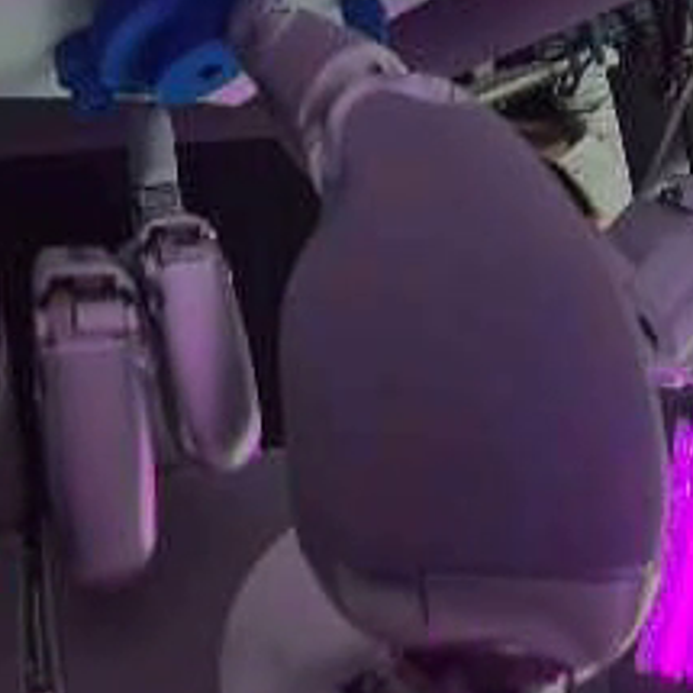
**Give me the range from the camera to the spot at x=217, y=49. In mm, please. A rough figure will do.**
Roughly 106 mm.

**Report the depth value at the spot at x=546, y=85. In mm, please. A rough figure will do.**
That's 1340 mm.

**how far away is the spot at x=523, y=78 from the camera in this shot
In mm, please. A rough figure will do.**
It's about 1300 mm away.

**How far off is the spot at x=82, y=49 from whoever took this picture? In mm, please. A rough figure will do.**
It's 102 mm away.

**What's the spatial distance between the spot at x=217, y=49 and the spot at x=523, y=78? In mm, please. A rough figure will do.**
Roughly 1499 mm in a straight line.

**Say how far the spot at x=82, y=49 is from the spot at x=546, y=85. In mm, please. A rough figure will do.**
Around 1604 mm, point to point.

